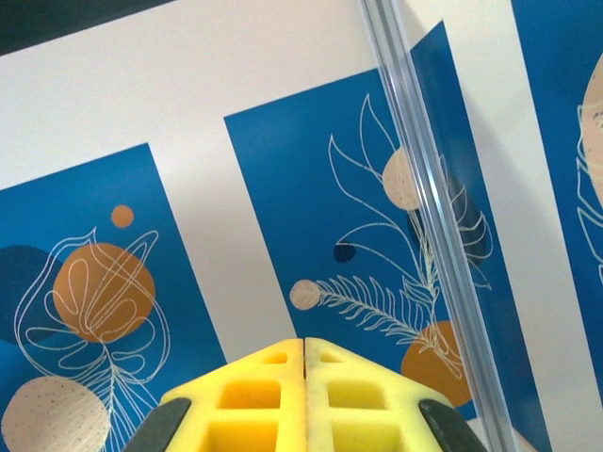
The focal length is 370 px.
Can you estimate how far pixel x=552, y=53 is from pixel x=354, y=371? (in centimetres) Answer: 34.6 centimetres
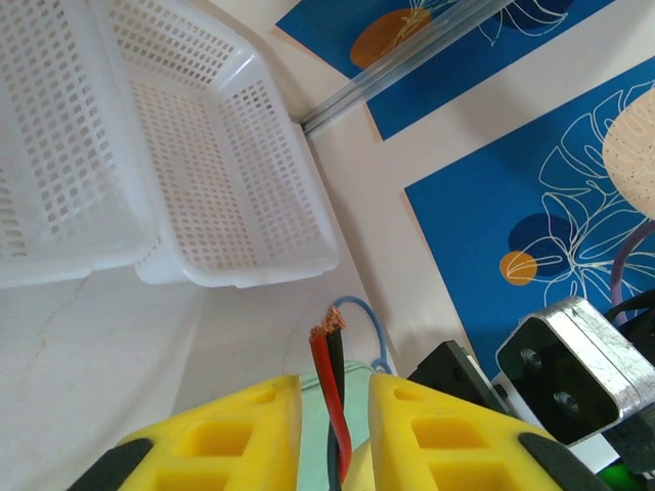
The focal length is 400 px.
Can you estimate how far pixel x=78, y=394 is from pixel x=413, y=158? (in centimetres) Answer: 68.3 centimetres
